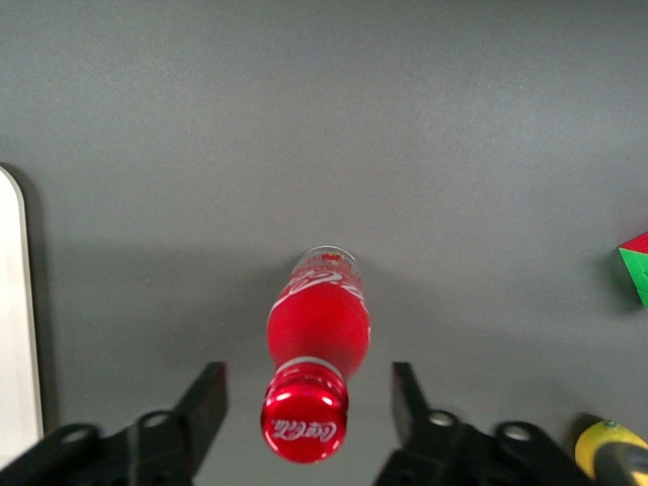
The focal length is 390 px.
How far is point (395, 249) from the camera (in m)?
0.298
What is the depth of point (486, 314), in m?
0.306
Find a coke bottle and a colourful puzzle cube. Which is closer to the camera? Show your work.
Coke bottle: pixel (318, 321), depth ≈ 16.8 cm
Colourful puzzle cube: pixel (633, 252), depth ≈ 28.6 cm
Comparison: 16.8 < 28.6
Closer to the camera: coke bottle
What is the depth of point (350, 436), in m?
0.310
